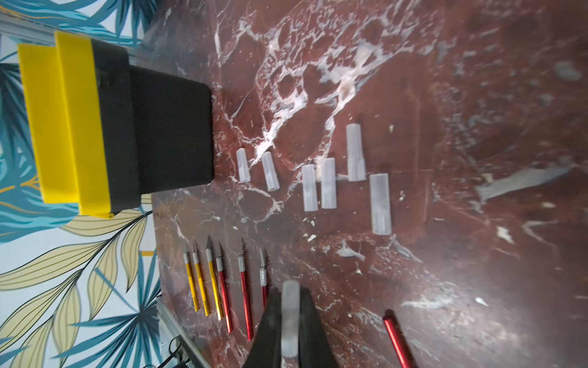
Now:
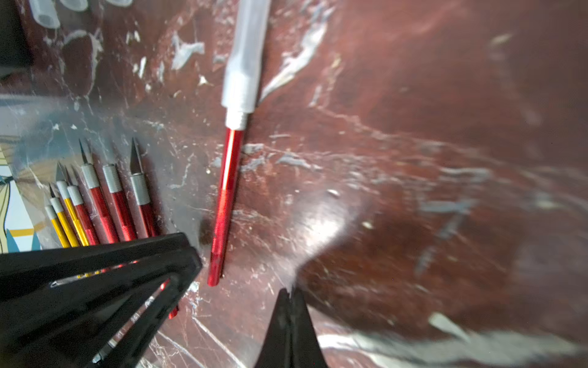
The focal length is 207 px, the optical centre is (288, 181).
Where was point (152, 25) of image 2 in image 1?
[327, 227]
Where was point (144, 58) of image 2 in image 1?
[315, 235]
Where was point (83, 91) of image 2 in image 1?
[253, 217]
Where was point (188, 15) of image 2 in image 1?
[357, 239]
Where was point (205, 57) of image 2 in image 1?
[364, 263]
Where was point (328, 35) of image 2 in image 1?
[452, 305]
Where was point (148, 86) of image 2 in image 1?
[313, 249]
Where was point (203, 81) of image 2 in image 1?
[359, 272]
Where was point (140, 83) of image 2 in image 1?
[307, 243]
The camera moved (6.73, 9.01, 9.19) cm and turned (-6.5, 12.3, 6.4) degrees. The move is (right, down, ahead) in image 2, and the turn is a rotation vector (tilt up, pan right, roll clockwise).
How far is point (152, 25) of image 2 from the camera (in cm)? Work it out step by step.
Same point in image 1: (327, 227)
Lens distortion: small, but non-square pixels can throw off triangulation
Estimated depth ≈ 10.7 cm
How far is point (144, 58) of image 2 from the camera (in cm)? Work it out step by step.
Same point in image 1: (315, 235)
Lens distortion: small, but non-square pixels can throw off triangulation
Estimated depth ≈ 11.6 cm
